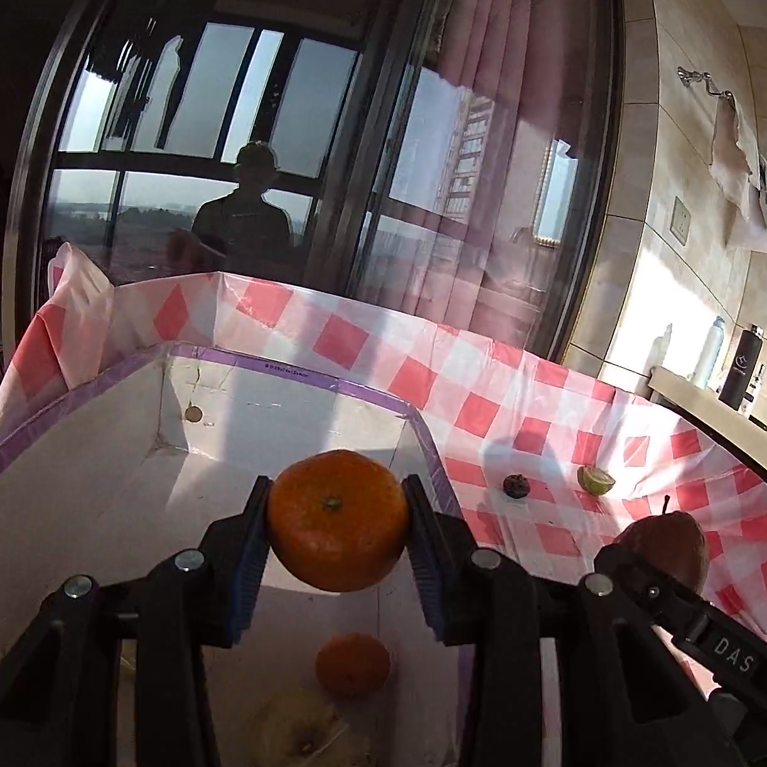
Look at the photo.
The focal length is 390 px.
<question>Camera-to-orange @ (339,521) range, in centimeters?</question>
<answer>9.2 centimetres</answer>
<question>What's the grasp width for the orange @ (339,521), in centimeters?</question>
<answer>3.8 centimetres</answer>
